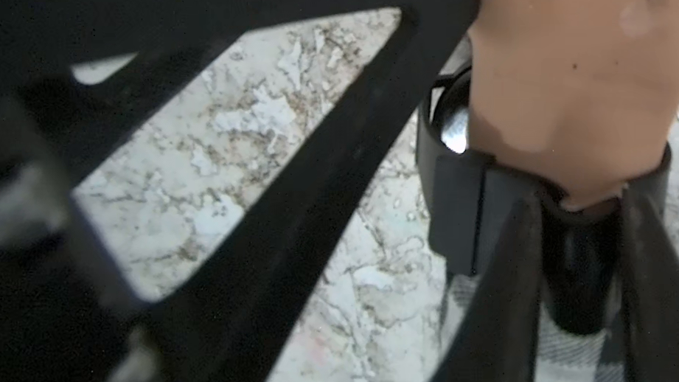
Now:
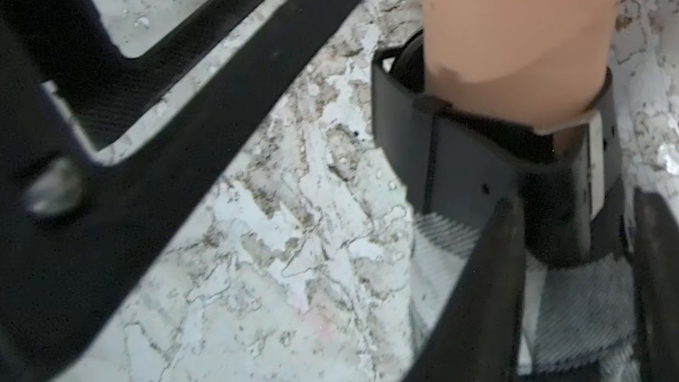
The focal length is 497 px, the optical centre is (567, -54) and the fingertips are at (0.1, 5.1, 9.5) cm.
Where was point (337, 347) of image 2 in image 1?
[329, 370]
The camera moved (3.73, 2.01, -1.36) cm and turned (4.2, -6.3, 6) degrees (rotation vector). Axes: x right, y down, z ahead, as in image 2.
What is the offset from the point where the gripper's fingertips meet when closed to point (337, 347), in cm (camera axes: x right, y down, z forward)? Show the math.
Match in image 1: (329, 370)
Lens distortion: small
With the camera's turn undone = (329, 370) rotated by (-4.2, 6.3, -6) degrees = (427, 438)
Disparity in y = 438 - 347 = 91 px
Pixels from centre = 438 - (-54) = 492 px
Depth = (focal length · move down - pixels from centre · move ahead) / disparity = (497 · 2.01 - 492 · (-1.36)) / 91 = (998.97 - (-669.12)) / 91 = 1668.09 / 91 = 18.3 cm
Right of the camera ≈ -8.6 cm
Down from the camera ≈ 13.8 cm
Offset = (right, down, depth) - fingertips = (-8.6, 13.8, 18.3) - (0.1, 5.1, 9.5) = (-8.7, 8.7, 8.8) cm
Between the fingers? no
